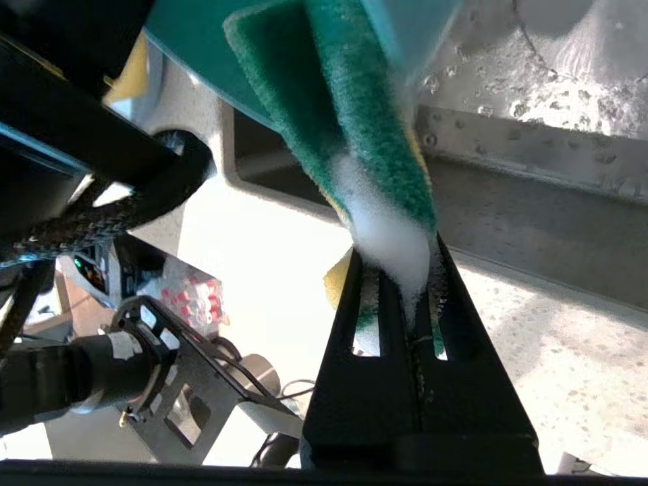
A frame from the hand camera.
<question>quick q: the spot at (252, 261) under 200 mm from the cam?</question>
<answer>no</answer>
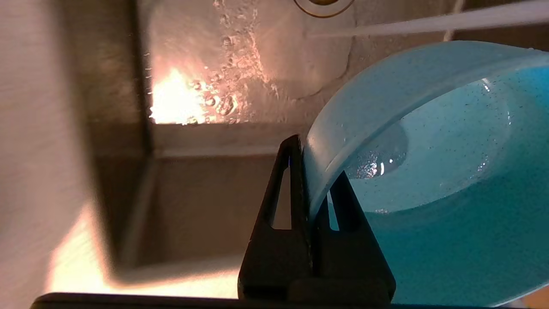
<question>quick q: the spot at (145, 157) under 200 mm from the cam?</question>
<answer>no</answer>
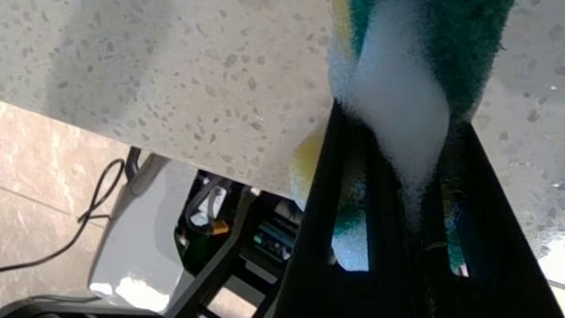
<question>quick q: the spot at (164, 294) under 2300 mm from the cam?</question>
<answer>yes</answer>
